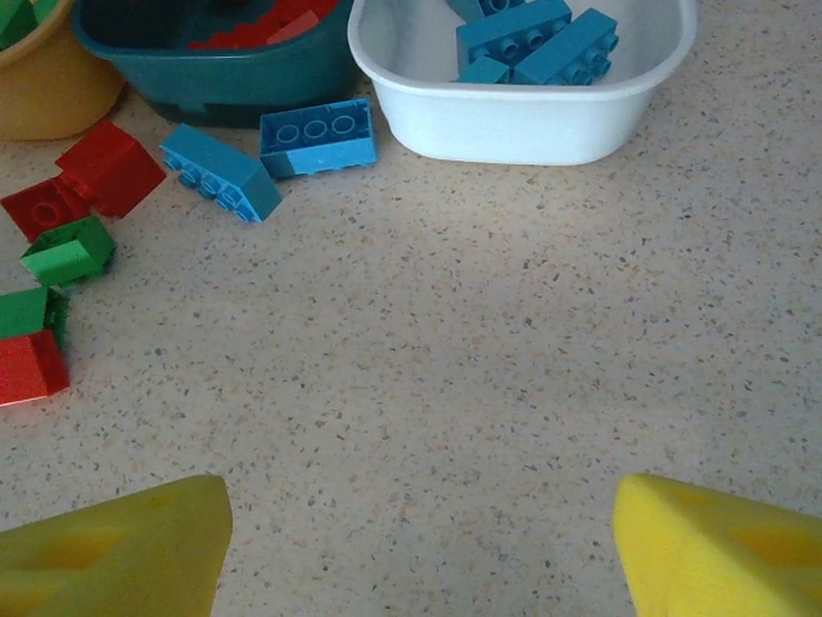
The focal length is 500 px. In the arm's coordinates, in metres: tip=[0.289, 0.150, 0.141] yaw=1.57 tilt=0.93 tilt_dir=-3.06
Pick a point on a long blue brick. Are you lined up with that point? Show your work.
Long blue brick: pixel (572, 58)
Spot straight below the gripper: (453, 535)
Error right in the image ≈ 0.075 m
Error up in the image ≈ 0.232 m
Image right, in the arm's axes = (cos(yaw), sin(yaw)) = (cos(1.57), sin(1.57)) = (0.001, 1.000)
Image up, in the arm's axes = (-sin(yaw), cos(yaw)) = (-1.000, 0.001)
Move = error right * image right + error up * image up = 0.075 * (0.001, 1.000) + 0.232 * (-1.000, 0.001) = (-0.232, 0.075) m
Target = tip + move = (0.289, 0.150) + (-0.232, 0.075) = (0.057, 0.225) m
Length of the move = sqrt((-0.232)^2 + 0.075^2) = 0.244 m
Lined up (within 0.02 m)? 0.244 >= 0.02, so no
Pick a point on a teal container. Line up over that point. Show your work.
Teal container: pixel (193, 86)
Spot straight below the gripper: (453, 535)
Error right in the image ≈ -0.133 m
Error up in the image ≈ 0.226 m
Image right, in the arm's axes = (cos(yaw), sin(yaw)) = (cos(1.57), sin(1.57)) = (0.001, 1.000)
Image up, in the arm's axes = (-sin(yaw), cos(yaw)) = (-1.000, 0.001)
Move = error right * image right + error up * image up = -0.133 * (0.001, 1.000) + 0.226 * (-1.000, 0.001) = (-0.226, -0.133) m
Target = tip + move = (0.289, 0.150) + (-0.226, -0.133) = (0.063, 0.017) m
Length of the move = sqrt((-0.226)^2 + (-0.133)^2) = 0.262 m
Already lined up (within 0.02 m)? 0.262 >= 0.02, so no
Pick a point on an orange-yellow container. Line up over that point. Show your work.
Orange-yellow container: pixel (58, 89)
Spot straight below the gripper: (453, 535)
Error right in the image ≈ -0.221 m
Error up in the image ≈ 0.240 m
Image right, in the arm's axes = (cos(yaw), sin(yaw)) = (cos(1.57), sin(1.57)) = (0.001, 1.000)
Image up, in the arm's axes = (-sin(yaw), cos(yaw)) = (-1.000, 0.001)
Move = error right * image right + error up * image up = -0.221 * (0.001, 1.000) + 0.240 * (-1.000, 0.001) = (-0.240, -0.221) m
Target = tip + move = (0.289, 0.150) + (-0.240, -0.221) = (0.049, -0.071) m
Length of the move = sqrt((-0.240)^2 + (-0.221)^2) = 0.326 m
Already lined up (within 0.02 m)? 0.326 >= 0.02, so no
